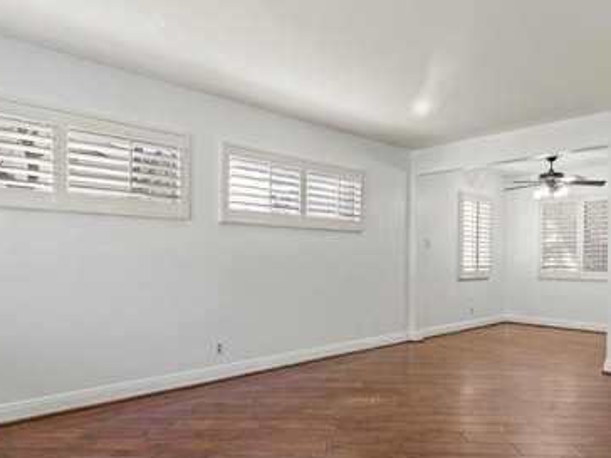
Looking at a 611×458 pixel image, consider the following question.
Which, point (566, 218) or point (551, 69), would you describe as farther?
point (566, 218)

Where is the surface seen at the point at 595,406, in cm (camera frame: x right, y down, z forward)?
(221, 136, 317)

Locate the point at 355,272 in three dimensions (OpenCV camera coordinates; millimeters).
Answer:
(616, 548, 5309)

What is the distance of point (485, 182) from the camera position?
7.56 meters

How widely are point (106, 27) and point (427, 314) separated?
16.7 ft

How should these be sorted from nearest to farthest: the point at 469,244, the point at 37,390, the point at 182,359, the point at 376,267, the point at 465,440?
1. the point at 465,440
2. the point at 37,390
3. the point at 182,359
4. the point at 376,267
5. the point at 469,244

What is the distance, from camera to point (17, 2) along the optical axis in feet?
9.06

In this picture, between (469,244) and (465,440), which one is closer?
(465,440)

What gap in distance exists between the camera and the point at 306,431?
2756mm

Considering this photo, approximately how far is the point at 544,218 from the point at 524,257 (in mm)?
747

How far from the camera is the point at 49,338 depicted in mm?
3194

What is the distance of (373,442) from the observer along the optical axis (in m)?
2.58

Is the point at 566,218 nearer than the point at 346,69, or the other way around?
the point at 346,69

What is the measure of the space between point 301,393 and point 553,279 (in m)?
5.66

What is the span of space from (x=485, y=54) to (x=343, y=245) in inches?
103

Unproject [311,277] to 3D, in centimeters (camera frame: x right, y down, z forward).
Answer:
(8, 56, 486)

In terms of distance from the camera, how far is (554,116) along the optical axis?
4507 mm

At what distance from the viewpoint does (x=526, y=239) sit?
7.75m

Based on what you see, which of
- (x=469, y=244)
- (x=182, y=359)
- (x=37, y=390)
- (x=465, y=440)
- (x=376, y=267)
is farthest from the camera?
(x=469, y=244)

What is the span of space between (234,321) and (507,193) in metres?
6.02

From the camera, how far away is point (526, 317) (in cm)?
760

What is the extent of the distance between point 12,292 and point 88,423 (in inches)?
40.2

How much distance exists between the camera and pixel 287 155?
474 centimetres
